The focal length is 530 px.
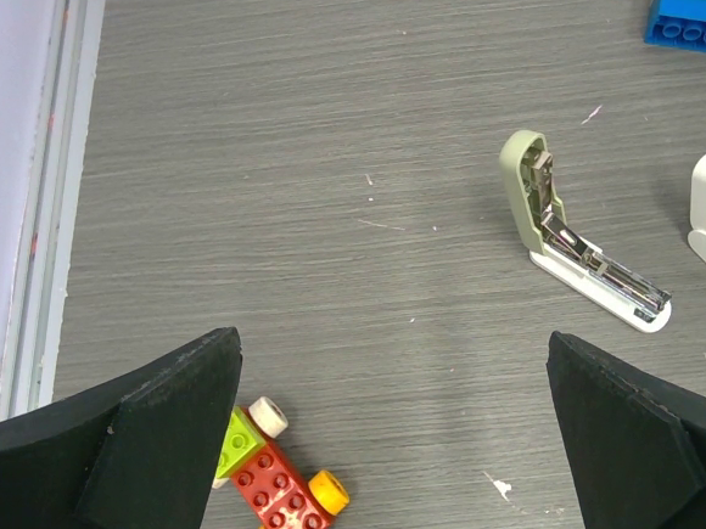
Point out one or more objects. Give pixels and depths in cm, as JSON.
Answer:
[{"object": "red-yellow toy brick car", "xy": [281, 499], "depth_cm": 32.5}]

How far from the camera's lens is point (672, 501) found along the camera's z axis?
0.08m

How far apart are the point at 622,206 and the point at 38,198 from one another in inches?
19.37

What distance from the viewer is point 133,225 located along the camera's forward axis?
0.44 meters

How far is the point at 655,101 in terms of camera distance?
398mm

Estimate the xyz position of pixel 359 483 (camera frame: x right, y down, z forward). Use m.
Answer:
(0.005, 0.146, 0.349)

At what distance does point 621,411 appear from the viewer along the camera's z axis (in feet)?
0.31

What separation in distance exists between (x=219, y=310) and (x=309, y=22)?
10.51 inches

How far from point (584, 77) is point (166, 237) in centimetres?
36.1

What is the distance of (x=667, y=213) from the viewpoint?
1.210 feet

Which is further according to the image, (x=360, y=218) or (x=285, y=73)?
(x=285, y=73)

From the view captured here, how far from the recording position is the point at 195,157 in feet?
1.48

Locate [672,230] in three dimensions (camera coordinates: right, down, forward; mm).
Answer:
(234, -25, 364)

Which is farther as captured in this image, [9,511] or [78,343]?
[78,343]

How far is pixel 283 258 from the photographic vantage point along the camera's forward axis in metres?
0.41

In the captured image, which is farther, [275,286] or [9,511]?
[275,286]

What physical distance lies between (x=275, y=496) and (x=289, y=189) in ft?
0.74

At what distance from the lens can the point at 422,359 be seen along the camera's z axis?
1.203ft
